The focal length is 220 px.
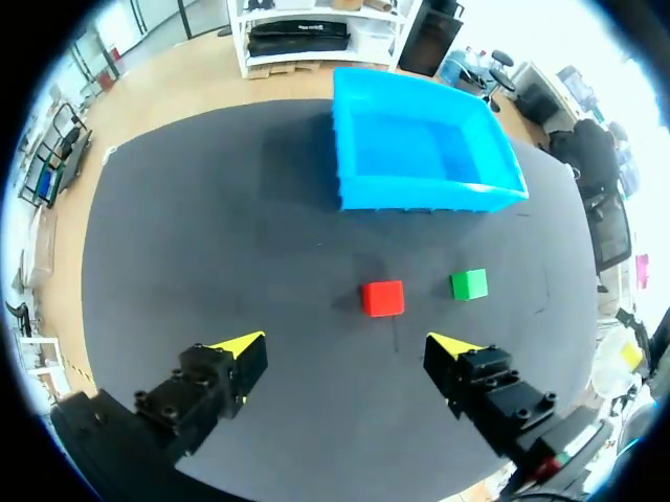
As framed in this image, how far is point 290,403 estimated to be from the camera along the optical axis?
184mm

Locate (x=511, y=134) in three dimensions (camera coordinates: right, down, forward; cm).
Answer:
(153.7, -112.4, 136.3)

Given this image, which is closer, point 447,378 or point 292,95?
point 447,378

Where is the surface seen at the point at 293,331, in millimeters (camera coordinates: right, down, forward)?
(-50, 73, 201)

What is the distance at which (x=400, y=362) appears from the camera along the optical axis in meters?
0.21

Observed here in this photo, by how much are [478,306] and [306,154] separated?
278 millimetres

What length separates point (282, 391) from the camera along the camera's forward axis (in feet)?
0.61

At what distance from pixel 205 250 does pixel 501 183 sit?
1.208ft

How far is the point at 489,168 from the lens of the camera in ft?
0.80

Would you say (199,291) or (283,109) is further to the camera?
(283,109)

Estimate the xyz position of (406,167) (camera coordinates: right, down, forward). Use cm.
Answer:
(7.5, -10.7, 24.5)

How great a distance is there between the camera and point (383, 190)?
0.18 m

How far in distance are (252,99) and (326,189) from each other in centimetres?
135.0

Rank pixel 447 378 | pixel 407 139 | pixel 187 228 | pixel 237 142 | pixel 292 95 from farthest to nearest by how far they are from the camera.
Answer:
pixel 292 95 → pixel 407 139 → pixel 237 142 → pixel 187 228 → pixel 447 378

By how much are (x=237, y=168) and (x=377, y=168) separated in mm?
166

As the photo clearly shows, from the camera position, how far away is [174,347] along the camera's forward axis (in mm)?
176

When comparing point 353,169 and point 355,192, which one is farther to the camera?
point 355,192

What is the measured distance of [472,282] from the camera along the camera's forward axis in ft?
0.66

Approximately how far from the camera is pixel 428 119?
0.873 feet

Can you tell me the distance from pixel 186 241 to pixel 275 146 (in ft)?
0.50

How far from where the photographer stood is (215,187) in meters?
0.22

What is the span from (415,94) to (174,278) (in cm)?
36.9

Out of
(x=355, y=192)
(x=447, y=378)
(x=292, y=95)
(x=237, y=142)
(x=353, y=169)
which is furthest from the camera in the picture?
(x=292, y=95)
